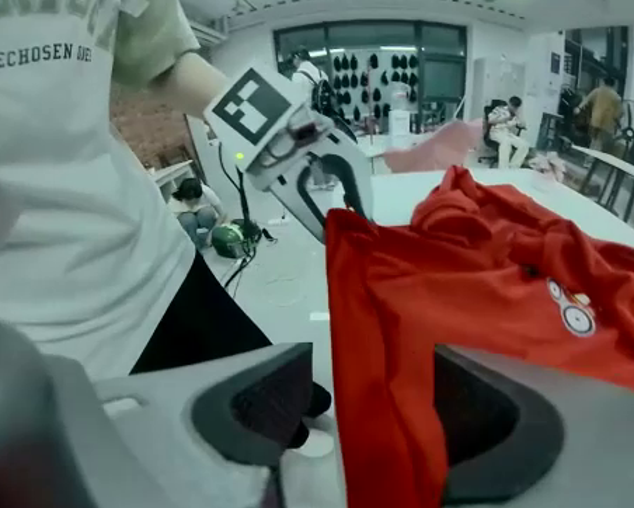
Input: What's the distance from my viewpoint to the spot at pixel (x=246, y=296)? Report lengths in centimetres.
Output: Approximately 140.2cm.
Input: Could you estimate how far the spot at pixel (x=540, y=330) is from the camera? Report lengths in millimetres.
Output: Approximately 119mm.
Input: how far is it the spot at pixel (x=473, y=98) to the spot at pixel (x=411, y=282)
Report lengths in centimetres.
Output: Approximately 457.6cm.
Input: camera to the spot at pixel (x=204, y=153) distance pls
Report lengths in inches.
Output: Approximately 117.7in.
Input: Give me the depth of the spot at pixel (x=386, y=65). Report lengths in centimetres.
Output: Approximately 289.4cm.
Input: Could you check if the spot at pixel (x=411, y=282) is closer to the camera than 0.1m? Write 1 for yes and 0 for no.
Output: 0
